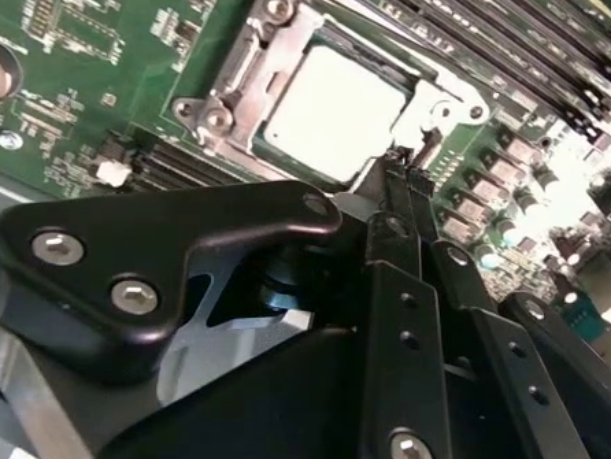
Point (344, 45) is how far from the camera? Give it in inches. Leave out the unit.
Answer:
7.3
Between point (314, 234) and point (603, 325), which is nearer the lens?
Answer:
point (314, 234)
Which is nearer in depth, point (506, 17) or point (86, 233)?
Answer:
point (86, 233)
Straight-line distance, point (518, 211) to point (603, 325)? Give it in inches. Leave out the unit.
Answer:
2.9
